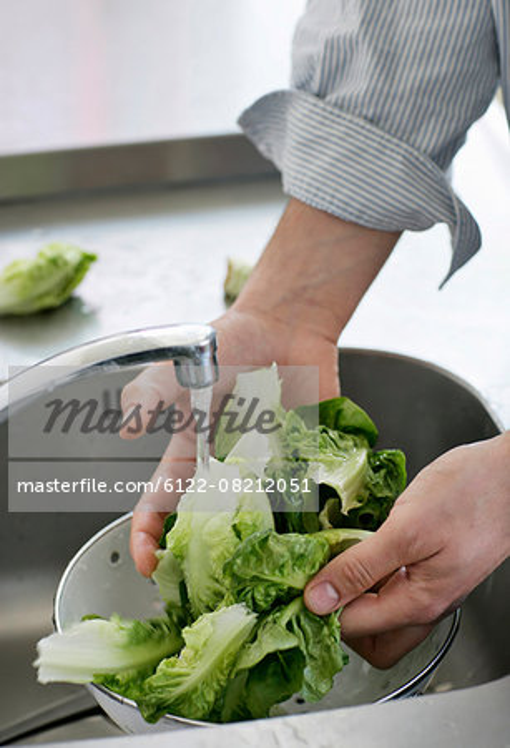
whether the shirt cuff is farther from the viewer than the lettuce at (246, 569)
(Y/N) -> Y
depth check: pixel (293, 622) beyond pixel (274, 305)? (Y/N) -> N
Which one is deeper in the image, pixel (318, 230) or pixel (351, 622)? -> pixel (318, 230)
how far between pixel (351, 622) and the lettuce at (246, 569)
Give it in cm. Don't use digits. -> six centimetres
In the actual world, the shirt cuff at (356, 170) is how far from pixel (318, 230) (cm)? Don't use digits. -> five centimetres
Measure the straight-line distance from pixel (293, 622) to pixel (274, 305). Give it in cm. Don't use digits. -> twenty-eight centimetres
